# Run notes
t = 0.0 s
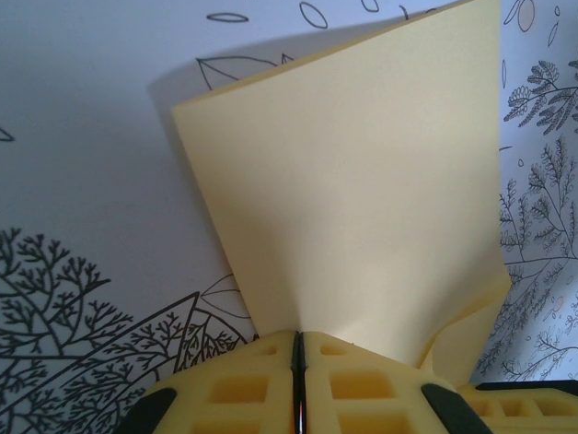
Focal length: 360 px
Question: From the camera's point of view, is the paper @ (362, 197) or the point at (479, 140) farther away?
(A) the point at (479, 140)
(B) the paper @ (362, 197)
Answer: (A) the point at (479, 140)

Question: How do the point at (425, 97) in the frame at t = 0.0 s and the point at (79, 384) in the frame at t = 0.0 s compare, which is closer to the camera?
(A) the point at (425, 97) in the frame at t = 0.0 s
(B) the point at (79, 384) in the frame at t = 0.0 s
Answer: (B) the point at (79, 384) in the frame at t = 0.0 s

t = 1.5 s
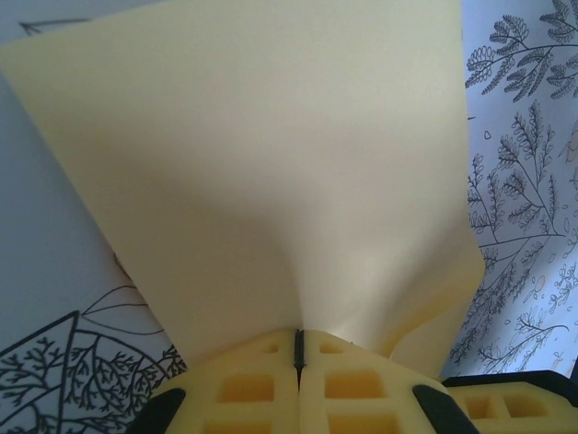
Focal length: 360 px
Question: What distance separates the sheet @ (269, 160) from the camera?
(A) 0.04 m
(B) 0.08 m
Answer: (B) 0.08 m

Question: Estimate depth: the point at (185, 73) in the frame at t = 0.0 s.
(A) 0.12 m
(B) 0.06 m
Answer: (B) 0.06 m

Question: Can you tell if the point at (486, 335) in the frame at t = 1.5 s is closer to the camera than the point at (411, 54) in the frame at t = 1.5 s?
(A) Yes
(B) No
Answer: (B) No

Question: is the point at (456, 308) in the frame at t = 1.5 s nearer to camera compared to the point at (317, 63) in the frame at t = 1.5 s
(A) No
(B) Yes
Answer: (A) No

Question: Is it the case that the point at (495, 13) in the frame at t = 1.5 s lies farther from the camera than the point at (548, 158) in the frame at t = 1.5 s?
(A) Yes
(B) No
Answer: (B) No

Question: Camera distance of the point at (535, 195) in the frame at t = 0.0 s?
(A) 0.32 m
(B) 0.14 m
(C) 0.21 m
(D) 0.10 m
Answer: (B) 0.14 m

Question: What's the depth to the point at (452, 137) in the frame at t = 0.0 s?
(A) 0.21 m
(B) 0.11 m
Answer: (B) 0.11 m

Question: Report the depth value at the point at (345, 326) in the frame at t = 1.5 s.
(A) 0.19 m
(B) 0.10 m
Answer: (B) 0.10 m

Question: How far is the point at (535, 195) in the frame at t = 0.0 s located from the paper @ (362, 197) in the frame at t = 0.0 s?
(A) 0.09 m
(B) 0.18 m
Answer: (A) 0.09 m

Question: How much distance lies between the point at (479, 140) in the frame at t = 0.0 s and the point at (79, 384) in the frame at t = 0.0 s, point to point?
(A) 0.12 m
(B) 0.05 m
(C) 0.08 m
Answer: (A) 0.12 m

